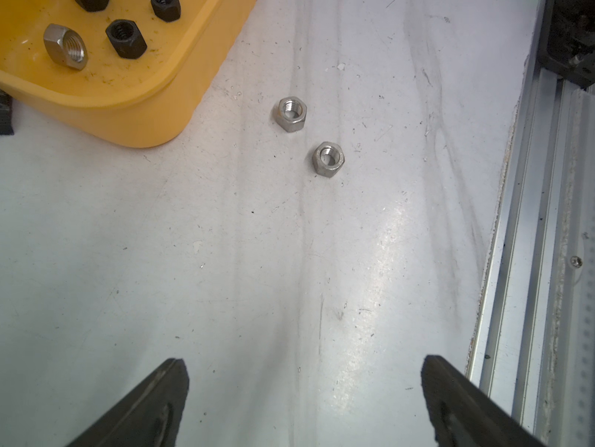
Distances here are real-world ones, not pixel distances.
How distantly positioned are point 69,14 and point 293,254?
0.836 feet

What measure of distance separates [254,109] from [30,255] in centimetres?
18.5

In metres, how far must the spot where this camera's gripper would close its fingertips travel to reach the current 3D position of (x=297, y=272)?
0.096

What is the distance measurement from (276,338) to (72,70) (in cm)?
24.5

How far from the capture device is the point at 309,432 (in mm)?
169

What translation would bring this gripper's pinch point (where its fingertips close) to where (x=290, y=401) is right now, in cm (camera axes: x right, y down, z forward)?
(-0.4, 6.3, 7.5)

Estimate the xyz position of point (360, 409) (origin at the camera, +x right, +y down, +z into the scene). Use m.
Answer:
(0.044, 0.123, 0.177)

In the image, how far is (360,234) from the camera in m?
0.205

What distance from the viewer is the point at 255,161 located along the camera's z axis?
20.2 centimetres

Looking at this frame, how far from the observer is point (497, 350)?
0.205 meters

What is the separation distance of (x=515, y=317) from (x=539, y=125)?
0.192 meters

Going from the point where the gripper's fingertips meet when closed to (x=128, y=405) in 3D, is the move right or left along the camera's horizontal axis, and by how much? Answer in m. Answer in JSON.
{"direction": "left", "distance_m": 0.046}

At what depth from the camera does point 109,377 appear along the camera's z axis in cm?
15.6

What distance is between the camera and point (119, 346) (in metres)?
0.160

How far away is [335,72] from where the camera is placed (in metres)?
0.235

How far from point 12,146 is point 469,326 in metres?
0.366

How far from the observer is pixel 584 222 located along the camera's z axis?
0.817ft

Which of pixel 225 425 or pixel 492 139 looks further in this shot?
pixel 492 139

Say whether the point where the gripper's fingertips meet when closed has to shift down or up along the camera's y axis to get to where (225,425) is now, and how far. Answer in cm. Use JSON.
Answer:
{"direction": "down", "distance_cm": 7.2}

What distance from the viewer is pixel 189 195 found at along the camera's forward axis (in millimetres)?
188

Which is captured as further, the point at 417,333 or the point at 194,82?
the point at 417,333

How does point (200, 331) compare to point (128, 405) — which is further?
point (200, 331)

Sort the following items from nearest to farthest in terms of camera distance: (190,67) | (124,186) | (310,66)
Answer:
(190,67)
(124,186)
(310,66)

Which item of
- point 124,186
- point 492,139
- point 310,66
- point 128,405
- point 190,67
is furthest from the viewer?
point 492,139

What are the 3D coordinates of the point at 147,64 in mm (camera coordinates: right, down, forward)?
(-122, -121, 201)

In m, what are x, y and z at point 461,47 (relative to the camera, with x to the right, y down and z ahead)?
(0.176, -0.177, 0.271)

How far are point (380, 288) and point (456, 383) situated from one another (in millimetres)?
122
